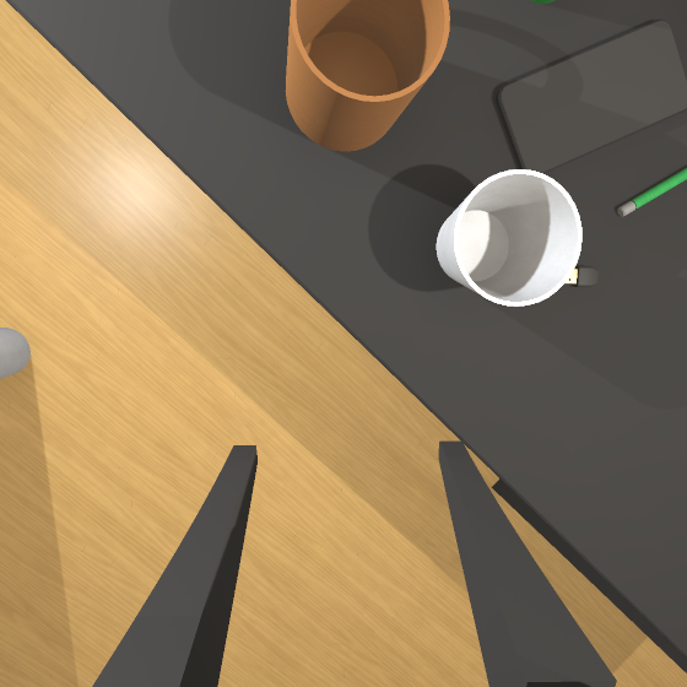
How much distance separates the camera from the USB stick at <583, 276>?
approximately 0.426 meters
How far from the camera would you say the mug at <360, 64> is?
approximately 0.389 meters
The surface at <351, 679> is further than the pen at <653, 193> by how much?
approximately 0.739 meters
